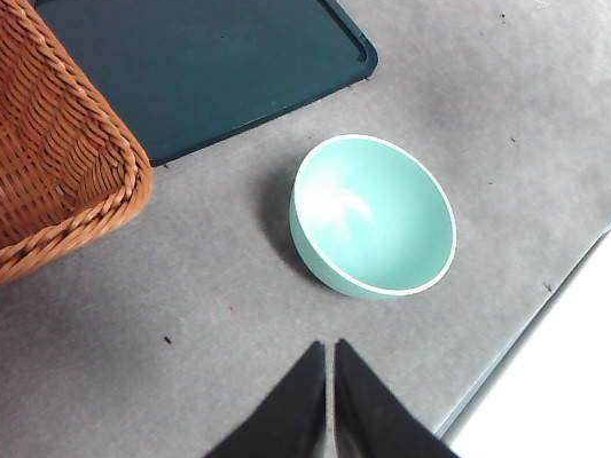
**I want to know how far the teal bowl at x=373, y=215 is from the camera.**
approx. 41.0 cm

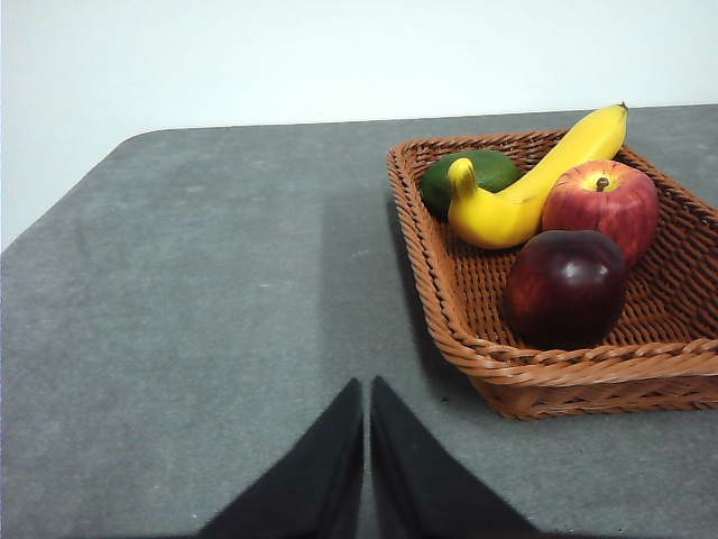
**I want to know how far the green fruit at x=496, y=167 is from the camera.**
approx. 40.0 cm

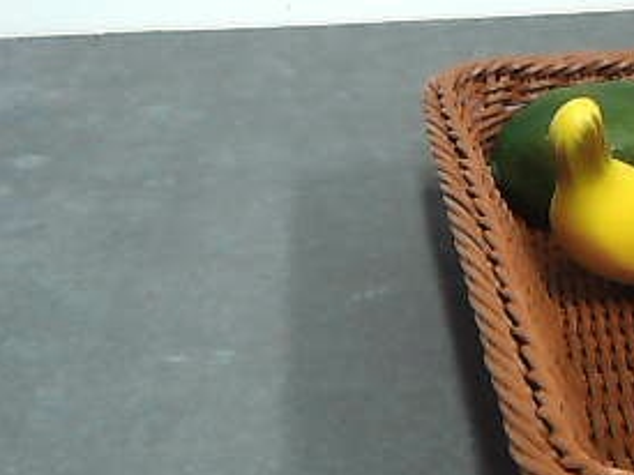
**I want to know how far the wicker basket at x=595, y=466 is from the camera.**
approx. 21.4 cm

